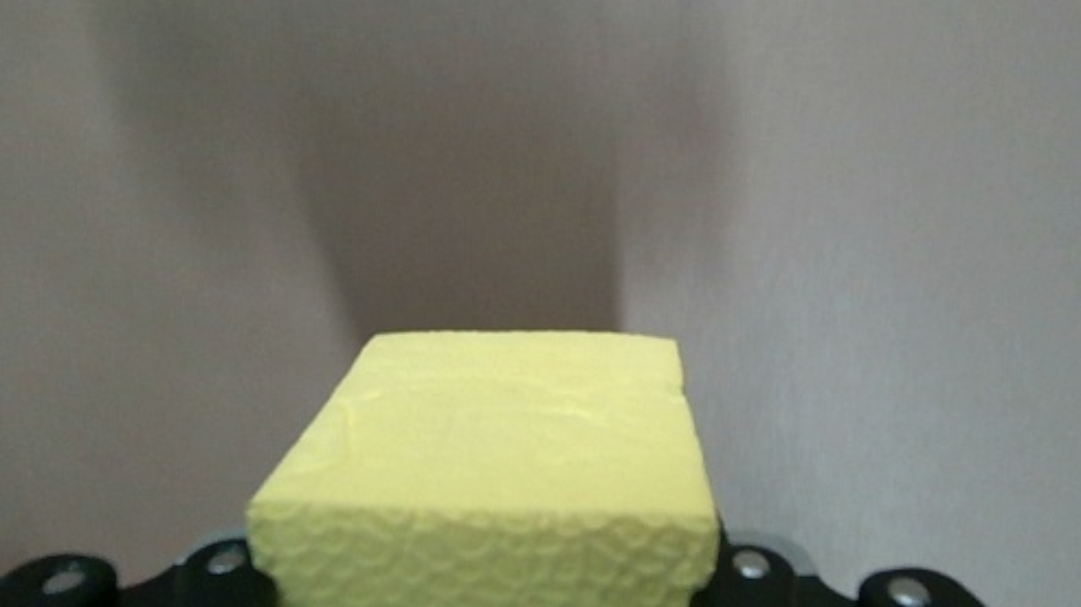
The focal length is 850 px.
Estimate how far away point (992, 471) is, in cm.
20.8
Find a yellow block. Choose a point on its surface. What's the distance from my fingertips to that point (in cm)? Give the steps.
Where the fingertips would meet: at (515, 514), depth ≈ 16.4 cm
Yellow block: at (486, 533), depth ≈ 10.7 cm
Ahead = object depth − fingertip depth = 10.7 − 16.4 = -5.7 cm
Right of the fingertips ≈ 0.0 cm
Down from the fingertips ≈ -1.9 cm
Distance = √(ahead² + right² + down²) = √((-5.7)² + 0.0² + (-1.9)²) = 6.0 cm
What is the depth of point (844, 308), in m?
0.20
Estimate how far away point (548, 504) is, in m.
0.11
